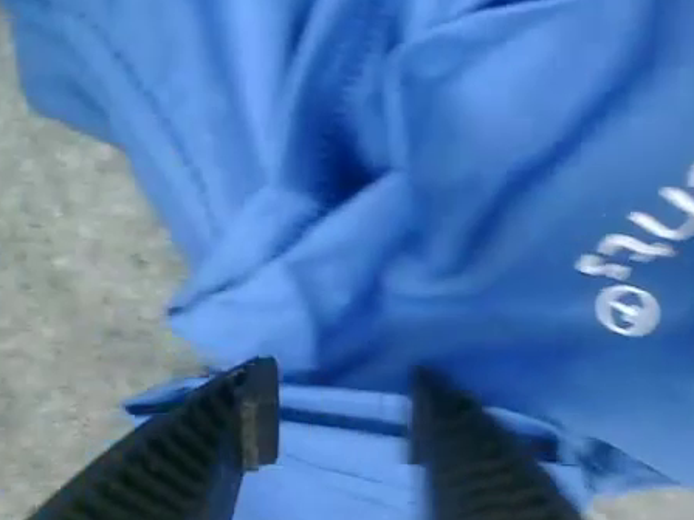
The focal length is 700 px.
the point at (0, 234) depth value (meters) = 0.17
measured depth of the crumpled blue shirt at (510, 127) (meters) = 0.15
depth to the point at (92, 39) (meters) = 0.15
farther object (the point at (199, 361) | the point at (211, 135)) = point at (199, 361)
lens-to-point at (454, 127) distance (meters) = 0.15
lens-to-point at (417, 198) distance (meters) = 0.16
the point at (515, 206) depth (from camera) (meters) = 0.16
